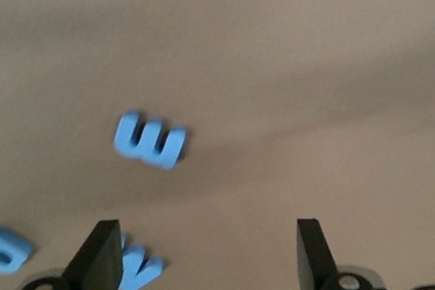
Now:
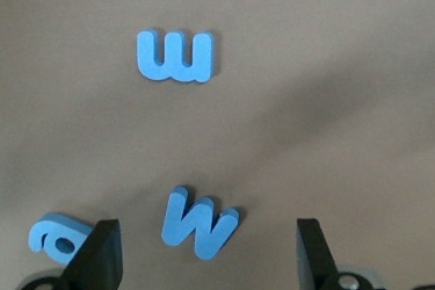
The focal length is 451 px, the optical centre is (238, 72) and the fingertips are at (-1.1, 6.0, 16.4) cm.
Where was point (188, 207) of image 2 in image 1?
[123, 250]
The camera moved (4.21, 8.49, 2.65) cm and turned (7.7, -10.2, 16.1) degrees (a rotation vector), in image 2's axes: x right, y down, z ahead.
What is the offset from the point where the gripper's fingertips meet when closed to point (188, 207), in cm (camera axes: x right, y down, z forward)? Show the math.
In image 1: (123, 250)
Lens distortion: small
Without the rotation = (123, 250) rotated by (-7.7, 10.2, -16.1) degrees = (264, 335)
Parallax in y = 335 - 207 = 128 px
Pixels from centre = 335 - 72 = 263 px
Depth = (focal length * move down - pixels from centre * move ahead) / parallax = (451 * 8.49 - 263 * 2.65) / 128 = (3828.99 - 696.95) / 128 = 3132.04 / 128 = 24.5 cm
Right of the camera = (x - centre x) * depth / focal length = (188 - 238) * 24.5 / 451 = -2.7 cm
Down from the camera = (y - centre y) * depth / focal length = (207 - 72) * 24.5 / 451 = 7.3 cm
From the fingertips = (right, down, depth) - fingertips = (-2.7, 7.3, 24.5) - (-1.1, 6.0, 16.4) = (-1.6, 1.3, 8.1) cm
Would the fingertips close on that exact spot? no
